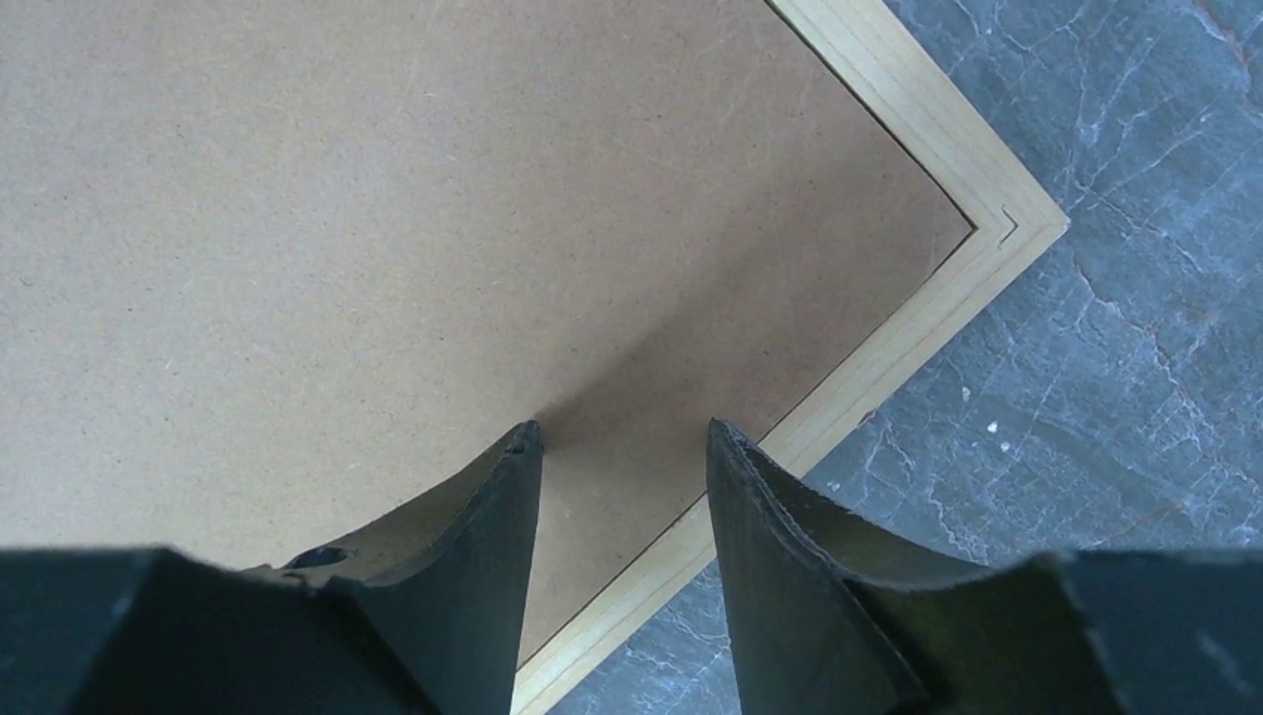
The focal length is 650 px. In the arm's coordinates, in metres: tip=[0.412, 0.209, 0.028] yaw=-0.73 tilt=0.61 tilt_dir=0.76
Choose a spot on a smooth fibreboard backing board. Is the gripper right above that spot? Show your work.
Smooth fibreboard backing board: at (396, 224)
Going straight down, the gripper lands at: (621, 415)
Error right in the image ≈ -0.050 m
Error up in the image ≈ 0.047 m
Image right, in the arm's axes = (cos(yaw), sin(yaw)) = (cos(-0.73), sin(-0.73)) = (0.745, -0.667)
Image up, in the arm's axes = (-sin(yaw), cos(yaw)) = (0.667, 0.745)
Move = error right × image right + error up × image up = -0.050 × (0.745, -0.667) + 0.047 × (0.667, 0.745) = (-0.006, 0.068) m
Target = tip + move = (0.412, 0.209) + (-0.006, 0.068) = (0.406, 0.277) m
Length of the move = √((-0.006)² + 0.068²) = 0.068 m
Lined up (within 0.02 m)? 0.068 ≥ 0.02, so no
